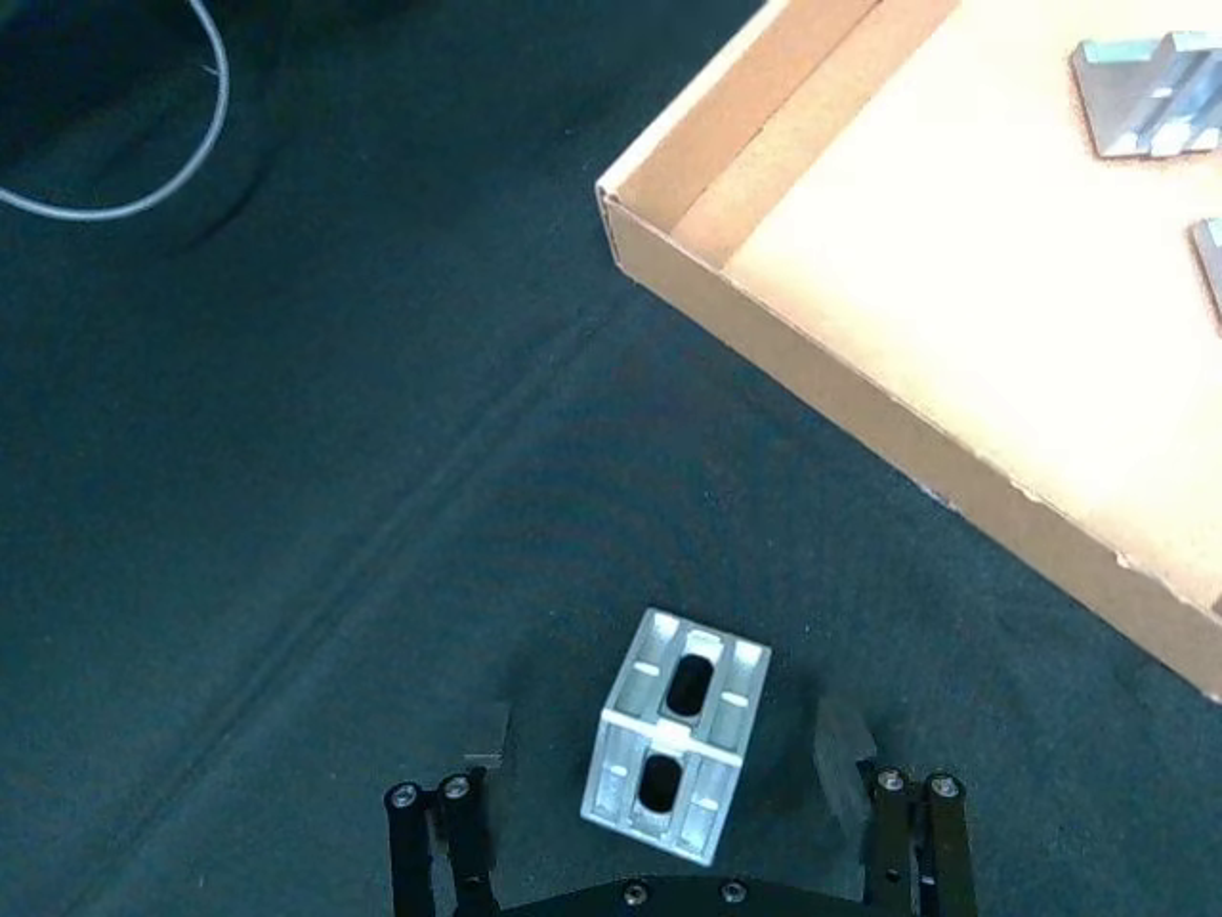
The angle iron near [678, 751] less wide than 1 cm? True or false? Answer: False.
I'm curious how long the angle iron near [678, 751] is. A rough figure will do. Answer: About 5 cm.
